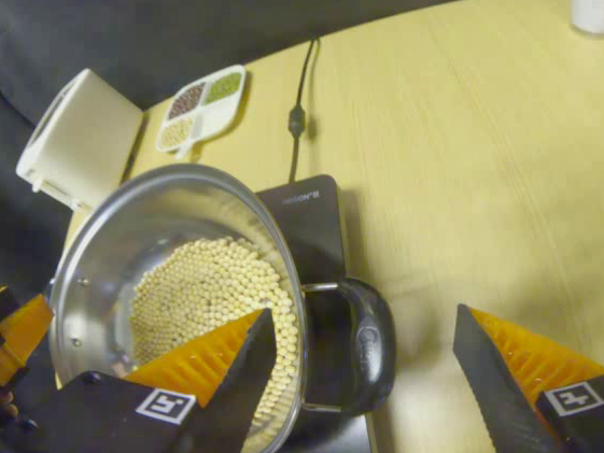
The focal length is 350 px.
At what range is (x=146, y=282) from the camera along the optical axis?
299mm

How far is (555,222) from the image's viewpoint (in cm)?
22.0

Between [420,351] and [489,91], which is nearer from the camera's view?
[420,351]

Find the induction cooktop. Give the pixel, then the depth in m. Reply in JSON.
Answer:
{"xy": [312, 214], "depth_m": 0.265}

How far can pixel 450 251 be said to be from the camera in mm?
254

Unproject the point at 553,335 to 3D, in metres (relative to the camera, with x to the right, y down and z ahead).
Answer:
(0.174, 0.098, 0.191)

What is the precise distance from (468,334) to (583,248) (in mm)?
161

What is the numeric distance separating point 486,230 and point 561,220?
6.5 centimetres

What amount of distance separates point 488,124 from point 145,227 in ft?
1.097

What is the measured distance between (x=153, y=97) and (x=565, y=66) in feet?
1.996

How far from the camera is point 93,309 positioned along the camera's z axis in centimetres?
28.2

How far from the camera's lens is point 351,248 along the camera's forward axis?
29.4 centimetres

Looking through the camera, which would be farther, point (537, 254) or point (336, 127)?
point (336, 127)

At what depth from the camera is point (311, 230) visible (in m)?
0.259

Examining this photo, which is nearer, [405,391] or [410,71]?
[405,391]

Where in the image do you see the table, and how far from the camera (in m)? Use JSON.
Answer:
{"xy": [565, 159], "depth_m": 0.231}

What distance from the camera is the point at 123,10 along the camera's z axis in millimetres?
350

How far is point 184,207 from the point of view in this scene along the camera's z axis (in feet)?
0.877

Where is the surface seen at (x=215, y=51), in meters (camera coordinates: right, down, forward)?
(-0.146, -0.300, 0.465)
